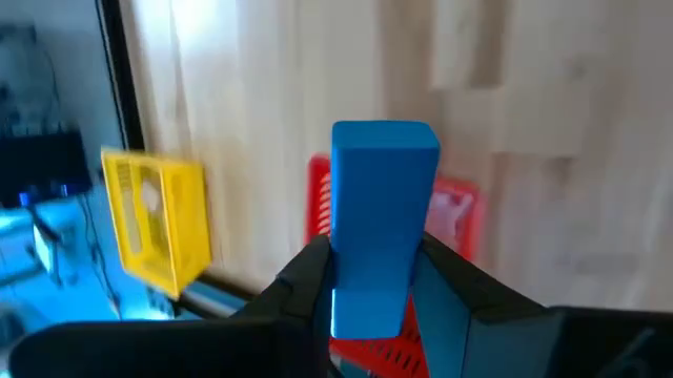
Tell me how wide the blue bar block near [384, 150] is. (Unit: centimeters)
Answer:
About 2.3 centimeters, judging by the image.
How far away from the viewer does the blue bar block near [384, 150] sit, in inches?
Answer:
3.0 inches from the camera.
